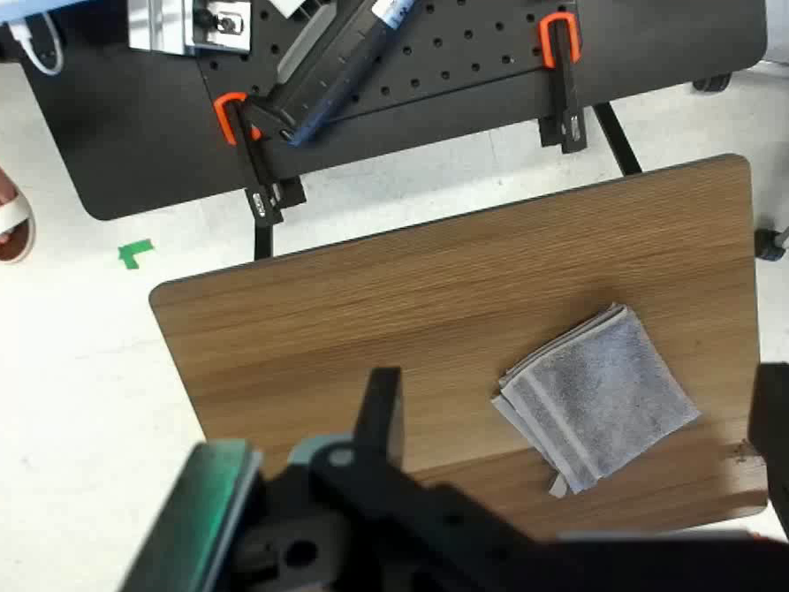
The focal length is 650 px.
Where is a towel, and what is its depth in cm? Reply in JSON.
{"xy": [590, 398], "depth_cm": 74.0}
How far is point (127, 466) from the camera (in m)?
1.59
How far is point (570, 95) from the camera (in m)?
0.58
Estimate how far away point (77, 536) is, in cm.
166.2
